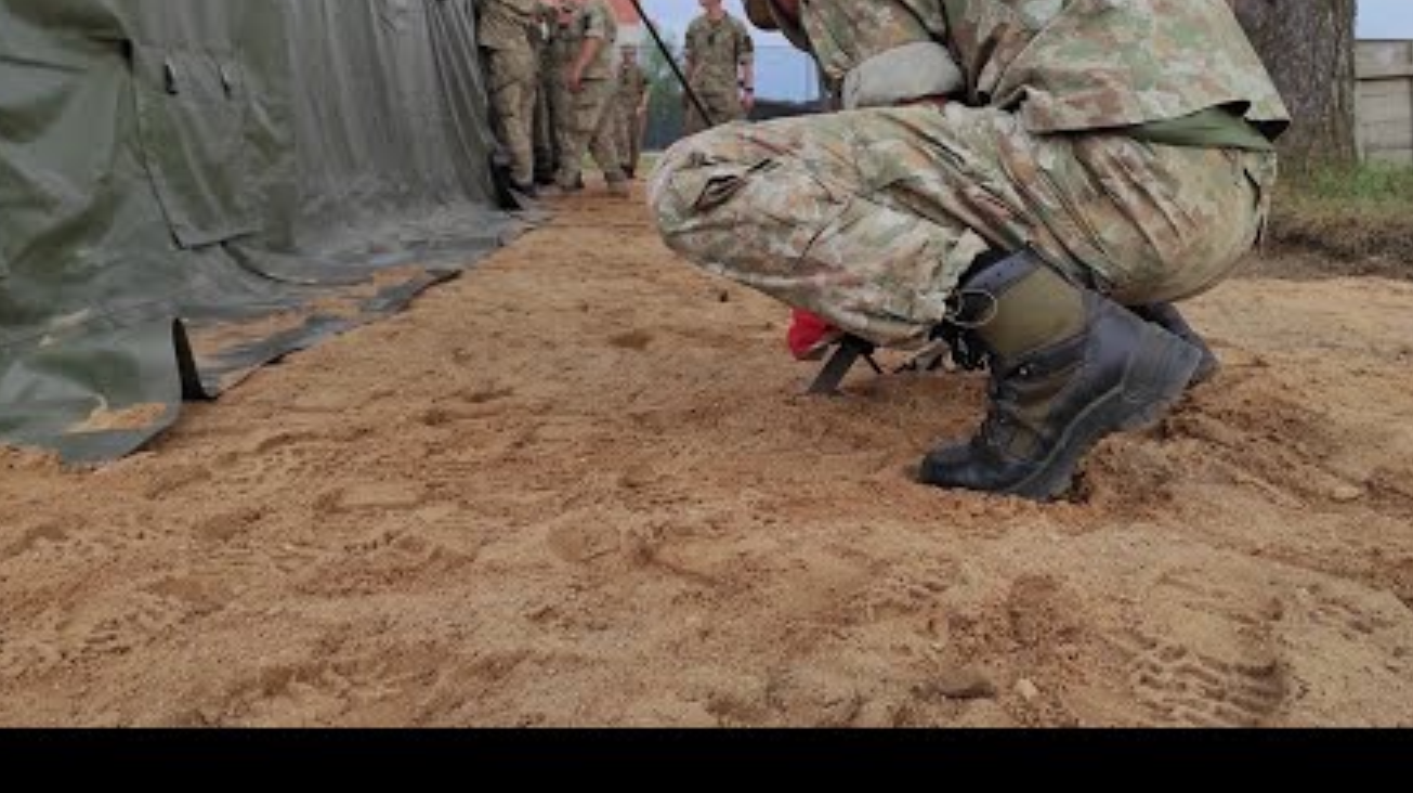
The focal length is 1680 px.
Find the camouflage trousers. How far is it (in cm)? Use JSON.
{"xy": [943, 209], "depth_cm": 172.6}
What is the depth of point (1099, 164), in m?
1.688
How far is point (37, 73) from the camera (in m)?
2.221
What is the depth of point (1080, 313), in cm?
162.8
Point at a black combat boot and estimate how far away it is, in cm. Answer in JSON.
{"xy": [1054, 378], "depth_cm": 162.6}
